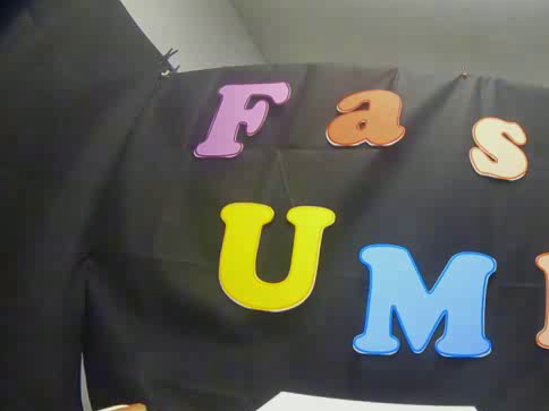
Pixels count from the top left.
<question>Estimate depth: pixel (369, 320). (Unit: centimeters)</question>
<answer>Close to 82.2 cm.</answer>
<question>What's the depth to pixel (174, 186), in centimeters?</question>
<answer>Around 113.3 cm.</answer>
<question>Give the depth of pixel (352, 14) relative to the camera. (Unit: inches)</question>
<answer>About 83.0 in from the camera.</answer>
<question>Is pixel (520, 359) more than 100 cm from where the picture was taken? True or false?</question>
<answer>false</answer>
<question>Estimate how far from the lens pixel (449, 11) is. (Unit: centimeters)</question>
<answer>It's about 174.8 cm away.</answer>
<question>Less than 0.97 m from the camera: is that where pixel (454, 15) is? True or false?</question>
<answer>false</answer>
